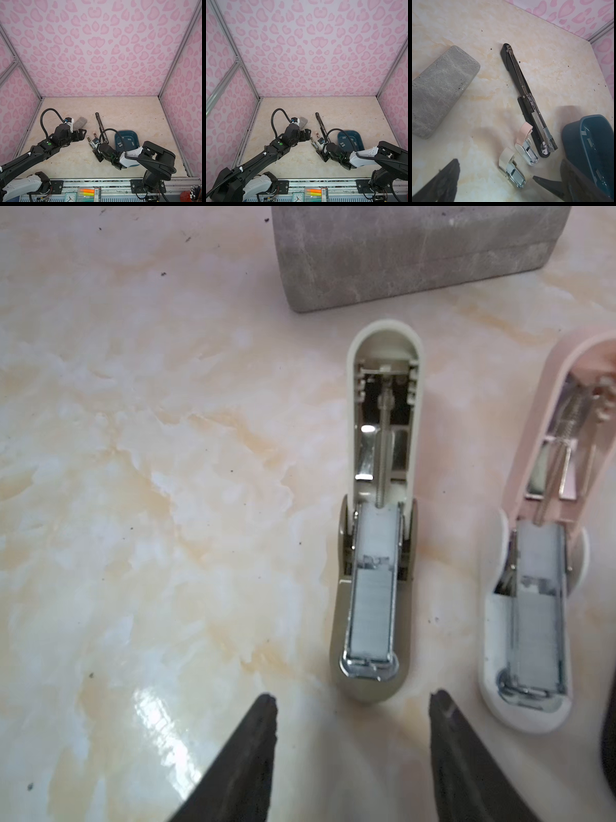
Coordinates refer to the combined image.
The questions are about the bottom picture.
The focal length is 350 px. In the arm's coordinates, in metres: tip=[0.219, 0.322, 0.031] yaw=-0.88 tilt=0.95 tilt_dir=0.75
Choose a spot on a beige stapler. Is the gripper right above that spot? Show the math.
Beige stapler: pixel (373, 580)
Where the gripper would land: (353, 710)
Error right in the picture ~ 0.009 m
Error up in the picture ~ 0.036 m
Picture right, in the arm's axes = (cos(yaw), sin(yaw)) = (cos(-0.88), sin(-0.88)) = (0.637, -0.771)
Picture up, in the arm's axes = (-sin(yaw), cos(yaw)) = (0.771, 0.637)
Move = error right * picture right + error up * picture up = 0.009 * (0.637, -0.771) + 0.036 * (0.771, 0.637) = (0.033, 0.016) m
Target = tip + move = (0.219, 0.322) + (0.033, 0.016) = (0.252, 0.338) m
Length of the move = sqrt(0.033**2 + 0.016**2) = 0.037 m
Lined up (within 0.02 m)? 0.037 >= 0.02, so no
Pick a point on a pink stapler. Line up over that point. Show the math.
Pink stapler: pixel (535, 590)
Where the gripper would land: (353, 710)
Error right in the picture ~ 0.062 m
Error up in the picture ~ 0.033 m
Picture right, in the arm's axes = (cos(yaw), sin(yaw)) = (cos(-0.88), sin(-0.88)) = (0.637, -0.771)
Picture up, in the arm's axes = (-sin(yaw), cos(yaw)) = (0.771, 0.637)
Move = error right * picture right + error up * picture up = 0.062 * (0.637, -0.771) + 0.033 * (0.771, 0.637) = (0.065, -0.027) m
Target = tip + move = (0.219, 0.322) + (0.065, -0.027) = (0.284, 0.295) m
Length of the move = sqrt(0.065**2 + (-0.027)**2) = 0.070 m
Lined up already (within 0.02 m)? 0.070 >= 0.02, so no
